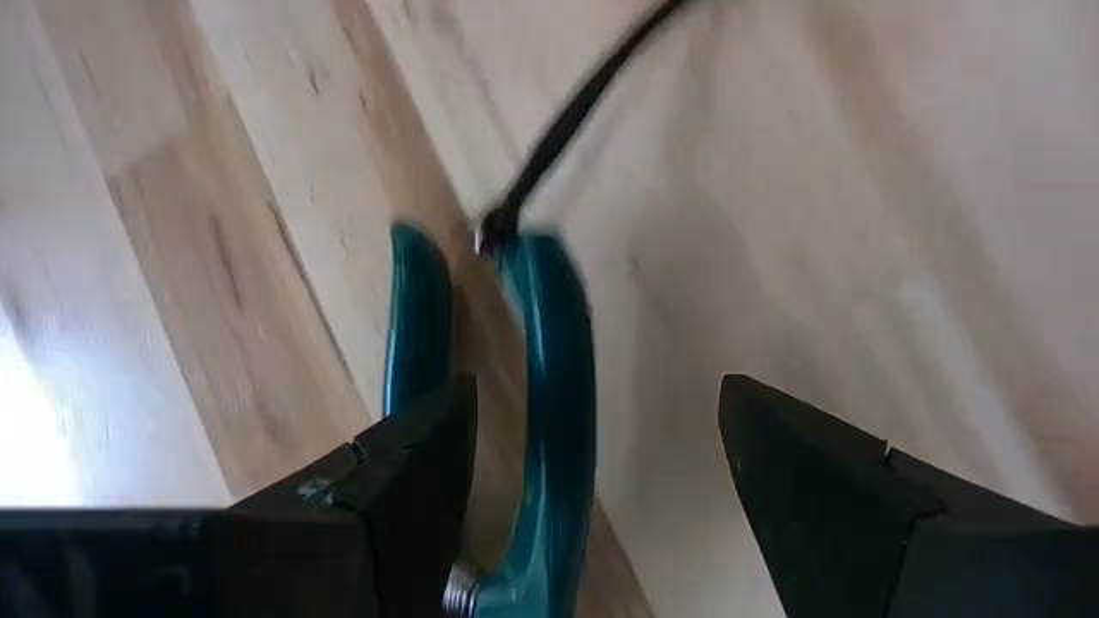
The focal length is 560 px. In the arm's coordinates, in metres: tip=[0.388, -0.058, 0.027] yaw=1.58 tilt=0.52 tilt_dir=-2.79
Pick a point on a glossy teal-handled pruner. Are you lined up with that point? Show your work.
Glossy teal-handled pruner: pixel (546, 368)
Going straight down, the gripper lands at: (614, 407)
Gap right in the image ≈ -0.012 m
Gap up in the image ≈ 0.008 m
Image right, in the arm's axes = (cos(yaw), sin(yaw)) = (cos(1.58), sin(1.58)) = (-0.009, 1.000)
Image up, in the arm's axes = (-sin(yaw), cos(yaw)) = (-1.000, -0.009)
Move = gap right × image right + gap up × image up = -0.012 × (-0.009, 1.000) + 0.008 × (-1.000, -0.009) = (-0.008, -0.012) m
Target = tip + move = (0.388, -0.058) + (-0.008, -0.012) = (0.380, -0.070) m
Distance to move = √((-0.008)² + (-0.012)²) = 0.014 m
Lined up (within 0.02 m)? 0.014 < 0.02, so yes
